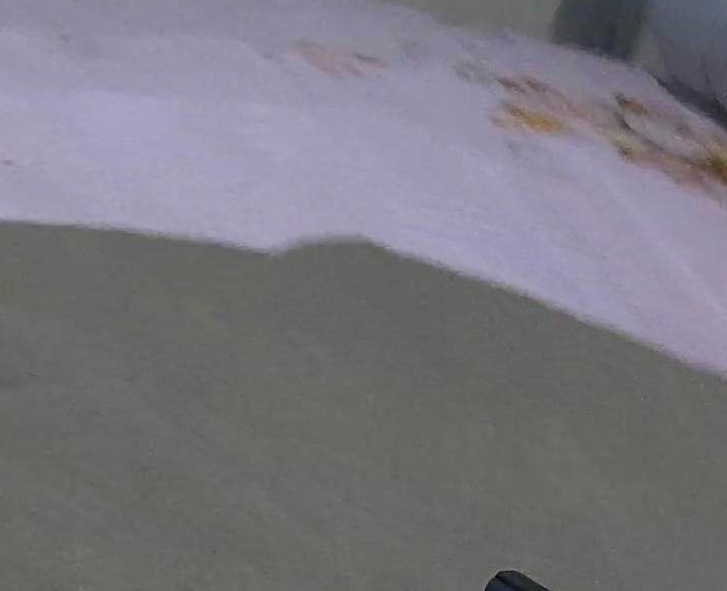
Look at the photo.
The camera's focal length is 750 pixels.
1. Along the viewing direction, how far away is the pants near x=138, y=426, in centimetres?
22.8 centimetres.
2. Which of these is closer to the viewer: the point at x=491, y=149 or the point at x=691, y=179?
The point at x=491, y=149.
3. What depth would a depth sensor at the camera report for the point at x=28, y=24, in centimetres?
69.9 centimetres.
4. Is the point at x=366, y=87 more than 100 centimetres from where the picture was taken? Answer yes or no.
No.
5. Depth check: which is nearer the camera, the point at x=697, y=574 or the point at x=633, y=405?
The point at x=697, y=574.
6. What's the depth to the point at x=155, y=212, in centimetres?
39.1 centimetres.
